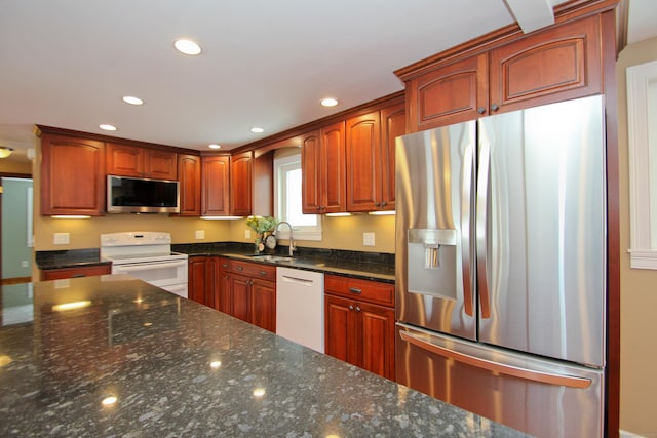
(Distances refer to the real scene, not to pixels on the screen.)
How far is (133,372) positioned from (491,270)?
1.46 m

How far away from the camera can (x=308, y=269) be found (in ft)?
8.85

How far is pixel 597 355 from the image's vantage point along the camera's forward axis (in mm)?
1308

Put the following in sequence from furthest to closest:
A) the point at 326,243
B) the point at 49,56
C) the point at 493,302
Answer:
the point at 326,243 → the point at 49,56 → the point at 493,302

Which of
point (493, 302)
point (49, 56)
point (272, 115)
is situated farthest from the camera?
point (272, 115)

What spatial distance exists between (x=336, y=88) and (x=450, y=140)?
1005mm

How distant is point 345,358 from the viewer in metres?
2.40

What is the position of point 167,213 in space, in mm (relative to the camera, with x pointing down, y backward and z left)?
(-66, -4145, 2064)

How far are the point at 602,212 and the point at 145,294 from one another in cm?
190

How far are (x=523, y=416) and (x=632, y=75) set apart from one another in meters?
1.92

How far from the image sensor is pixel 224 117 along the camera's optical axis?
2.93 metres

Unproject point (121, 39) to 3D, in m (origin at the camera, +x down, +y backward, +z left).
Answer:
(-0.93, -1.68, 1.08)

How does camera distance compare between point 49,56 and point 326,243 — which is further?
point 326,243

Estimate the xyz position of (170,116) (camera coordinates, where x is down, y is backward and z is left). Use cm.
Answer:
(-92, -289, 141)

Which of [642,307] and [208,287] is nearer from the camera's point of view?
[642,307]

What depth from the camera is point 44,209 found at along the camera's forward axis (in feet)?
10.5

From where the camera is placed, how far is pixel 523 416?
1476 mm

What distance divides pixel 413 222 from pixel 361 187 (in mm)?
850

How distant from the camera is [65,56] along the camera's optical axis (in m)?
1.85

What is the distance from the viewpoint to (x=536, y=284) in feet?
4.66

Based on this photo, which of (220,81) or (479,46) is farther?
(220,81)

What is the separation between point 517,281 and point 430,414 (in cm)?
117

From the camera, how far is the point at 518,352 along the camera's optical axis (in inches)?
58.7
